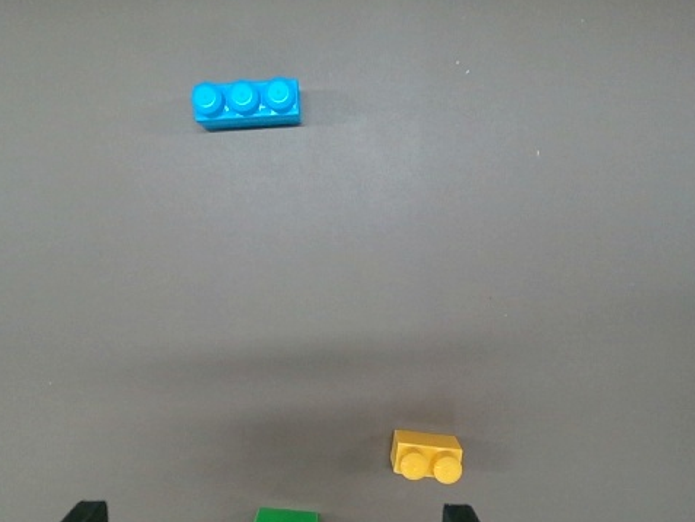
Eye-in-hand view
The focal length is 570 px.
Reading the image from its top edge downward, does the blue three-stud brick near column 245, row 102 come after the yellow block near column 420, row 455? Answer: no
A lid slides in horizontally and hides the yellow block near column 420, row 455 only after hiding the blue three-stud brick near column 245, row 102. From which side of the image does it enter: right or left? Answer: left
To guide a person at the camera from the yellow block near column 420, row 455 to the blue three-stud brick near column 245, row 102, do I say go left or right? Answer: left
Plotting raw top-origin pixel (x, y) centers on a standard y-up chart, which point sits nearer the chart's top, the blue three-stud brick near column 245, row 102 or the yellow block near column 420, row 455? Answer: the yellow block
